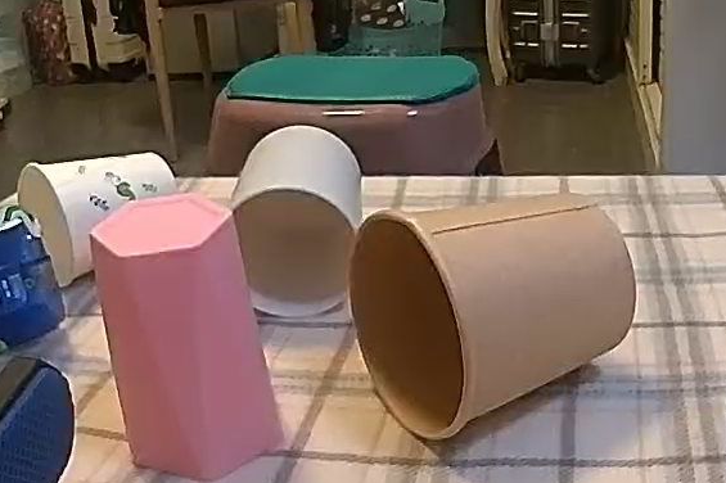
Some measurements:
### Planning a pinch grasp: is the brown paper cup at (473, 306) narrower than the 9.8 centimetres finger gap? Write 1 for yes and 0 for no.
1

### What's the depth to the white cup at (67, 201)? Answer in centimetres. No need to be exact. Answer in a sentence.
The white cup at (67, 201) is at a depth of 40 centimetres.

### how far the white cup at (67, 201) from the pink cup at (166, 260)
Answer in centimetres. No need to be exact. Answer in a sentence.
A straight line from the white cup at (67, 201) to the pink cup at (166, 260) would be 17 centimetres long.

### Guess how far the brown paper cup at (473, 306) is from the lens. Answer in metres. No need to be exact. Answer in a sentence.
Seen from the camera, the brown paper cup at (473, 306) lies at a depth of 0.26 metres.

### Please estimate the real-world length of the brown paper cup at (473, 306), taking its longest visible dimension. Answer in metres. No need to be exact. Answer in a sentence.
Based on the photo, the length of the brown paper cup at (473, 306) is estimated at 0.11 metres.

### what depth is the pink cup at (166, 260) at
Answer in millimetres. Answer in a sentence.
From the viewpoint of this photo, the pink cup at (166, 260) is 253 millimetres away.

